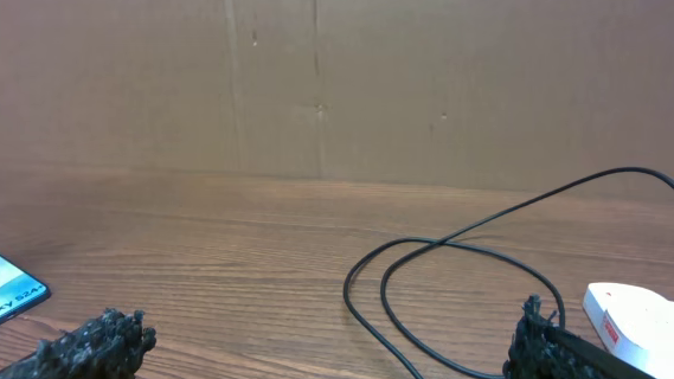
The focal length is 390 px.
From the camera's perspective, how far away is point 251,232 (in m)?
0.502

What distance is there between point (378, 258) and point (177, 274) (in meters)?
0.228

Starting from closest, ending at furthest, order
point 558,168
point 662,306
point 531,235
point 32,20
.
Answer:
point 662,306 → point 531,235 → point 558,168 → point 32,20

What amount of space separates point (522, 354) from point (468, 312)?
0.954ft

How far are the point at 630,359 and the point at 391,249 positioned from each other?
242 mm

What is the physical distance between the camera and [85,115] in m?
0.712

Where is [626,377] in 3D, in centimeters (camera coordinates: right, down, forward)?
(4.8, 3.1, 6.4)

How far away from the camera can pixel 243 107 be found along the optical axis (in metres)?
0.640

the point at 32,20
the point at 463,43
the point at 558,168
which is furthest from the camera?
the point at 32,20

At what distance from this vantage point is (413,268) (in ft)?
1.400

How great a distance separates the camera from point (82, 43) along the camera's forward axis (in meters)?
0.656

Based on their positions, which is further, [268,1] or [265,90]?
[265,90]

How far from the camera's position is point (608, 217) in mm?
516

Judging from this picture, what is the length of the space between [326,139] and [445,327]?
1.221 ft

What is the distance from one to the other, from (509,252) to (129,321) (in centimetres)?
44.1

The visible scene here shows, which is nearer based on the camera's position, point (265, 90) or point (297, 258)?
point (297, 258)

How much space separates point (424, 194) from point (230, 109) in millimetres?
350

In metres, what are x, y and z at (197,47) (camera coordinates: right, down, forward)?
(-0.227, -0.229, 0.617)

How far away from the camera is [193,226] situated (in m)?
0.522

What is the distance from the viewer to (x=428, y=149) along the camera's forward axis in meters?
0.603

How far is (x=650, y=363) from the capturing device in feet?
0.852

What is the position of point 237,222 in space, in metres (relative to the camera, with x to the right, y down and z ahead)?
(-0.138, 0.045, 0.530)

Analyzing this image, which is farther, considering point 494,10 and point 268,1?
point 268,1
